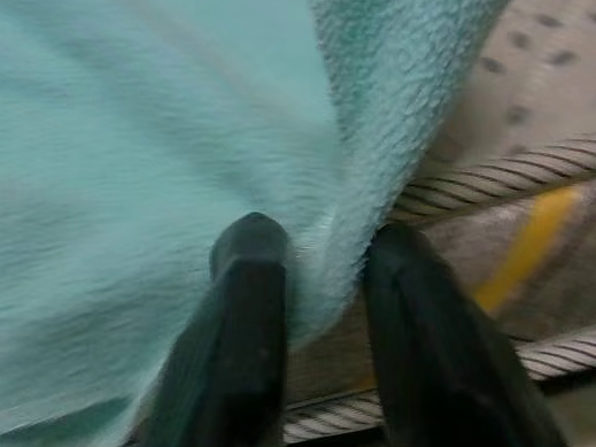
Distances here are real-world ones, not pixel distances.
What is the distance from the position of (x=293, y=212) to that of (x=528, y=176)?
0.050 m

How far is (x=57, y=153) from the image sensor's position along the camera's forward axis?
11.2 cm

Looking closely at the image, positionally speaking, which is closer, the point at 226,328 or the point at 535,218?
the point at 226,328

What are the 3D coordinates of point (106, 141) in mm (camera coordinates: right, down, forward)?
(-47, -20, 114)

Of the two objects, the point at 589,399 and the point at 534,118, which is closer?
the point at 534,118

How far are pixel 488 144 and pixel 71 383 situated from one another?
9.9 cm

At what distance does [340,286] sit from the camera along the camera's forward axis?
9.0cm

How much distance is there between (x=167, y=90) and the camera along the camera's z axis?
11.5cm

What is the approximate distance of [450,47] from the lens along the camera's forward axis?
72 mm

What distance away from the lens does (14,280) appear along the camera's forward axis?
3.70 inches

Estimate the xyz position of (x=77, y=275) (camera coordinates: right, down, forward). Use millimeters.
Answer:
(-45, 11, 94)

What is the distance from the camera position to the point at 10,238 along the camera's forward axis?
3.90 inches

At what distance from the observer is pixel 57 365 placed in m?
0.091

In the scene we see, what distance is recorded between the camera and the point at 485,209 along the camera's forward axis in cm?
9.6

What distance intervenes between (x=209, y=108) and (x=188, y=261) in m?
0.039

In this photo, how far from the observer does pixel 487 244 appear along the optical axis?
0.330 feet

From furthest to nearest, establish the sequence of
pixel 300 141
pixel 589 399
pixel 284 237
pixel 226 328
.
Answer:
pixel 589 399, pixel 300 141, pixel 284 237, pixel 226 328

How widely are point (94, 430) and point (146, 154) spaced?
62 mm

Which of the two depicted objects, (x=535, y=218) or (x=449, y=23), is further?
(x=535, y=218)

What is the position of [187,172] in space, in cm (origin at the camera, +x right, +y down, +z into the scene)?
(-2.6, -1.2, 11.0)

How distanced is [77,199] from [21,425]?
0.156 feet

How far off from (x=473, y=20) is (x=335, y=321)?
5.5cm

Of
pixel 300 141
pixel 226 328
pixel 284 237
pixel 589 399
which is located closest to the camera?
pixel 226 328
